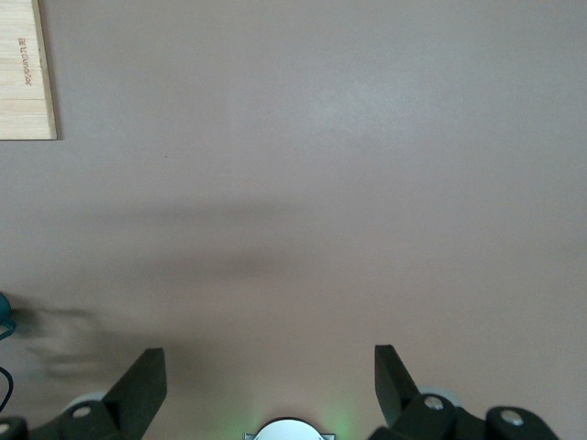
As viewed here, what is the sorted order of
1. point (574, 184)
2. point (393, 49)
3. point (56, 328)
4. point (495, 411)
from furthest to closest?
point (56, 328) > point (574, 184) > point (393, 49) > point (495, 411)

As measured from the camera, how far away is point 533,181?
1.968ft

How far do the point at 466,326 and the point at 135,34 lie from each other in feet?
2.514

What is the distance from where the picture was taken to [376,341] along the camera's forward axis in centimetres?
66.6

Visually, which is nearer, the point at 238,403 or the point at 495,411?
the point at 495,411

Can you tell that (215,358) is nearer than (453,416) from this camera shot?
No

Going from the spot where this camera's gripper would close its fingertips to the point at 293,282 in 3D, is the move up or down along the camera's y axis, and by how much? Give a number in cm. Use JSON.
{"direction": "down", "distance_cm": 5.2}

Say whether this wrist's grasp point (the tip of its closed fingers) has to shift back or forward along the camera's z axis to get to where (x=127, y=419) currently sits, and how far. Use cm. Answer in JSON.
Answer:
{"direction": "back", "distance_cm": 4.8}

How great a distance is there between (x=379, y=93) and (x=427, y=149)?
12.4 cm

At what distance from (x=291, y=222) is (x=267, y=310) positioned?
173 mm

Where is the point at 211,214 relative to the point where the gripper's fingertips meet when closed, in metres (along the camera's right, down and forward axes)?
(-0.137, -0.073, 0.460)

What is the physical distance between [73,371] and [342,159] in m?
0.661

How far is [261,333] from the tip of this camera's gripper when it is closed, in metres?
0.529

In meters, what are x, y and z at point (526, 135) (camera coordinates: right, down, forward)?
(0.384, -0.144, 0.585)

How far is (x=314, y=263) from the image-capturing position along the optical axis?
25.11 inches

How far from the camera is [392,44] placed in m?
0.561

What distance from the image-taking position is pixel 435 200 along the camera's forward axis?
24.03 inches

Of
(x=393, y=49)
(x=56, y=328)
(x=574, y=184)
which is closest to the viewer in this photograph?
(x=393, y=49)

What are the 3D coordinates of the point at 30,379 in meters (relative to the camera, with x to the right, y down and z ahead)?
(-0.527, 0.316, 0.700)

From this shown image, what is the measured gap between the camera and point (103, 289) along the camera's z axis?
0.657 m

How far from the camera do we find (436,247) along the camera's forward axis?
0.627m

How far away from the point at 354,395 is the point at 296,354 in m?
0.144

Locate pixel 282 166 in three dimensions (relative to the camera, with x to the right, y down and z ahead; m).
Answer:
(-0.023, -0.094, 0.604)

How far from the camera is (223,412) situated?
0.705 metres

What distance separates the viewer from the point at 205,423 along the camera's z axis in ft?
2.332

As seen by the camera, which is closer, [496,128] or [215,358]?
[496,128]

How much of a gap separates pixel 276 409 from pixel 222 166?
19.09 inches
